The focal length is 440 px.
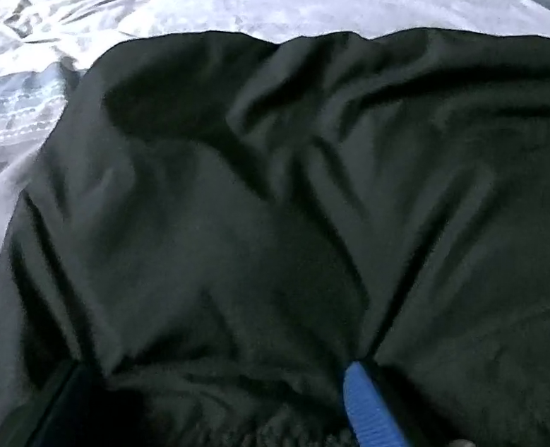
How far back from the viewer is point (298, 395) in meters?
0.115

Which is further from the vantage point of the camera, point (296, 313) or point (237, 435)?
point (296, 313)

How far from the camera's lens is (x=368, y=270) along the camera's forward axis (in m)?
0.139

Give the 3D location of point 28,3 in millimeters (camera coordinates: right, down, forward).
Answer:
(-335, -320, 487)

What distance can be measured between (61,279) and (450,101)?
0.167 m

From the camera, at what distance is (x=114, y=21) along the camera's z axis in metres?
0.440

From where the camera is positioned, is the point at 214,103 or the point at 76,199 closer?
the point at 76,199

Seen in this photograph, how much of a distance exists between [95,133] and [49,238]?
1.77 inches

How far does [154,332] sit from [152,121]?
85mm

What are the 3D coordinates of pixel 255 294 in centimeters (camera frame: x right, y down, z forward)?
(-0.5, 2.1, 12.6)

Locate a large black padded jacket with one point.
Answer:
(400,212)

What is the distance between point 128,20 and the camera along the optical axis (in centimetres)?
43.9

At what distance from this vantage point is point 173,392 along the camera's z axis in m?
0.110

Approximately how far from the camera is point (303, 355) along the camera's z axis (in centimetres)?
12.1

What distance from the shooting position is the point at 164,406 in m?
0.107

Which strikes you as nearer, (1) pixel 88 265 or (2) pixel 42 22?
(1) pixel 88 265

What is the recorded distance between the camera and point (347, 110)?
0.172 metres

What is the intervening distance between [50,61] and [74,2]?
157 mm
